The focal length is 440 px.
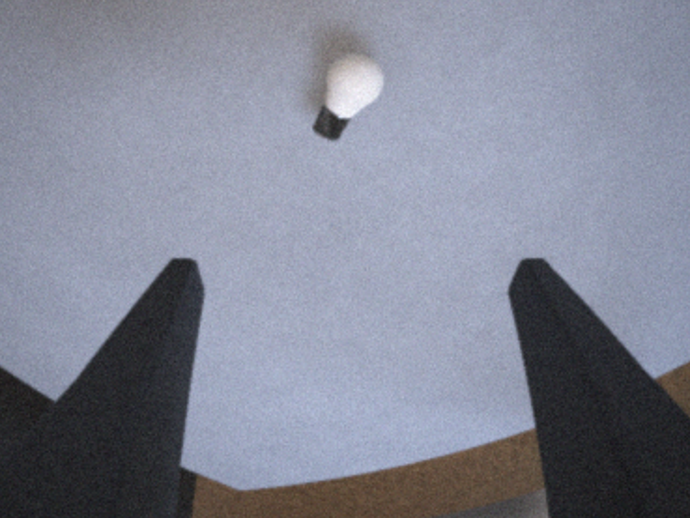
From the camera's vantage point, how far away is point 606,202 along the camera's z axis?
212mm

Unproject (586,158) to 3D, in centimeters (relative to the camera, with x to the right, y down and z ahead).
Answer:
(11.8, -4.7, 19.1)

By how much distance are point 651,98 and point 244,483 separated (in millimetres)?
598

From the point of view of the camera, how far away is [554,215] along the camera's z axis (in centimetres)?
21.7

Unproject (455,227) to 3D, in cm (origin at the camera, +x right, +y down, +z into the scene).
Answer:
(5.6, -1.6, 21.9)

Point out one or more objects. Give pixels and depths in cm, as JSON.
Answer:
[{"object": "bulb", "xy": [346, 92], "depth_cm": 14.5}]

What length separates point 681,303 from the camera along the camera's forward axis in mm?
291

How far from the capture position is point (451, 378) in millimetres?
333

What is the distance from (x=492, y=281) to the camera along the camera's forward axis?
25.1 centimetres

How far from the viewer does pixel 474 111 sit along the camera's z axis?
0.568 ft

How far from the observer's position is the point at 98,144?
0.572ft

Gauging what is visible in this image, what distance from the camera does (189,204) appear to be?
202mm
